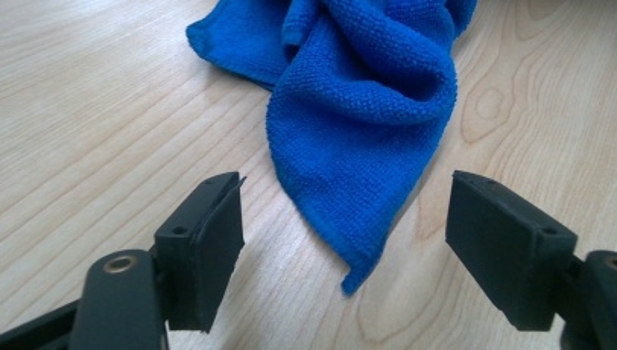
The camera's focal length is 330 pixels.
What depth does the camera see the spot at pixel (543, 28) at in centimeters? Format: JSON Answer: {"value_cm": 21}
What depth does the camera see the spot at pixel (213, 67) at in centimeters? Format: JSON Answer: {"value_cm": 17}
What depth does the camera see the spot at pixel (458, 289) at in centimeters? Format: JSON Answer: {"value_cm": 12}
